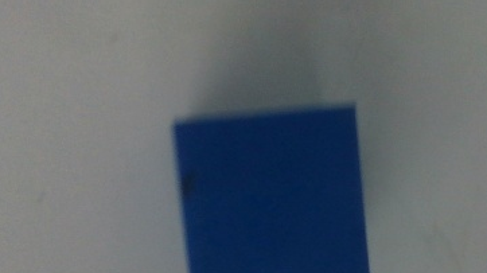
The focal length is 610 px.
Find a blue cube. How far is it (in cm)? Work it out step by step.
Location: (269, 170)
Edges: (184, 215), (360, 197)
Span in the image = sqrt((360 - 184)**2 + (215 - 197)**2) = 177 px
Real span ~ 4.9 cm
Distance from the camera = focal length * real span / span in the image = 610 * 4.9 / 177 = 16.9 cm
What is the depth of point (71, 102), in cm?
20.4
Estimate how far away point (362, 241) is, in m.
0.174
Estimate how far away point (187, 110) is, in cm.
21.0
